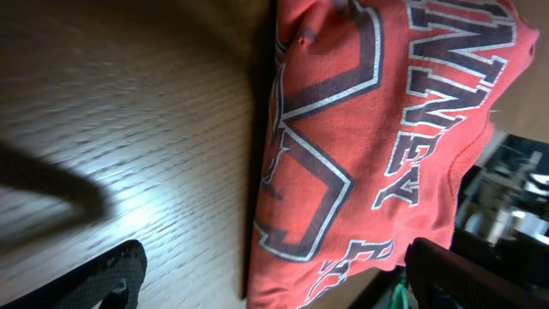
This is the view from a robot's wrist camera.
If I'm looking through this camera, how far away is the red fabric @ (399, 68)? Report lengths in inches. ~4.2 inches
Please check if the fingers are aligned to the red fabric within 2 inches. no
